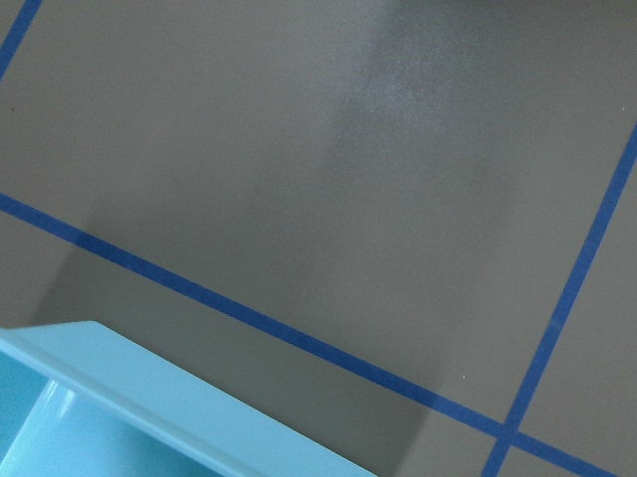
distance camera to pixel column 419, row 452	0.294 metres
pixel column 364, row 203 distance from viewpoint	0.297 metres
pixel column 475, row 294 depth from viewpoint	0.297 metres
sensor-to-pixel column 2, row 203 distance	0.293 metres
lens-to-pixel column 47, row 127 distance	0.294 metres
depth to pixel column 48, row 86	0.295 metres
